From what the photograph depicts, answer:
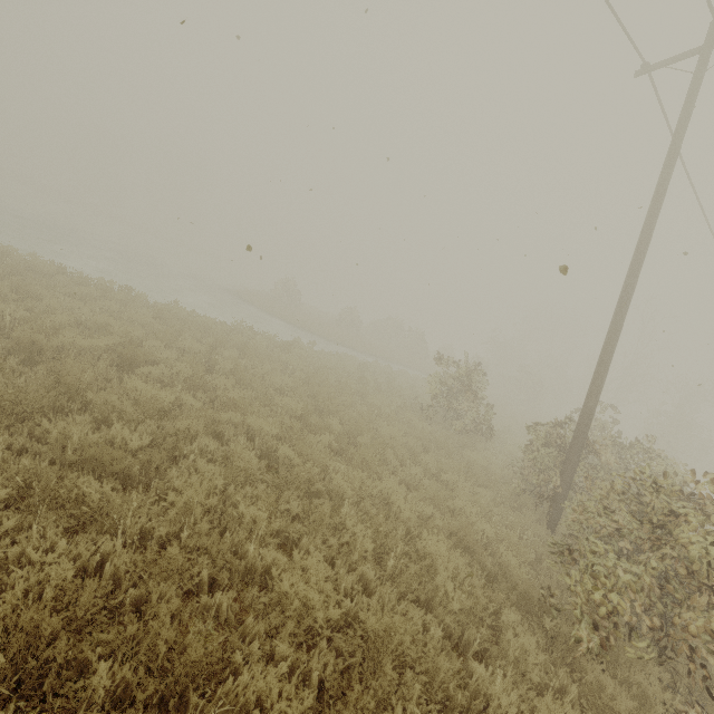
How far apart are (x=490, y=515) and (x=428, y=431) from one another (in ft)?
13.5

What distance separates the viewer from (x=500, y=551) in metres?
5.98

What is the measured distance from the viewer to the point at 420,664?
11.9ft

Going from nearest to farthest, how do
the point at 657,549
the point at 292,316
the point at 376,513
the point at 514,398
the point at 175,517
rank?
the point at 175,517 → the point at 657,549 → the point at 376,513 → the point at 292,316 → the point at 514,398

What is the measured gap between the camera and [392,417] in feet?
36.5

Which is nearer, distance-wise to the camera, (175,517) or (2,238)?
(175,517)

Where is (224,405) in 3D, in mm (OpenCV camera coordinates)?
(-2602, 955, 7027)

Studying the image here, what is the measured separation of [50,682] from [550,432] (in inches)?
399

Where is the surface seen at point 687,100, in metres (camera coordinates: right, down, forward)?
(7.56, -5.86, 8.16)

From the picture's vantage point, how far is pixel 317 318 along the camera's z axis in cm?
2964

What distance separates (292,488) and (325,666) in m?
2.41

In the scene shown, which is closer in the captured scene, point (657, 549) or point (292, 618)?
point (292, 618)

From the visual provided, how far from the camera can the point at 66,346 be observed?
6.97 meters

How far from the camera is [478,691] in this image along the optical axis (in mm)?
3699

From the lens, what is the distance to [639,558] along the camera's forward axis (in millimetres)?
4582

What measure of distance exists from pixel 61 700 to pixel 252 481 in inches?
138

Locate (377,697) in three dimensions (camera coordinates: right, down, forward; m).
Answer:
(0.18, 2.89, 3.03)

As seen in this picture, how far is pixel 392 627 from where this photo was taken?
3512 millimetres

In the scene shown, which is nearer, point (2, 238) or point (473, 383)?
point (473, 383)

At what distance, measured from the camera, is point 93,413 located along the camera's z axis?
17.5 ft

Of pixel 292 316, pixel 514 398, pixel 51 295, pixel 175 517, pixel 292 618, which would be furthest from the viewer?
pixel 514 398

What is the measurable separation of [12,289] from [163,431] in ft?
21.7
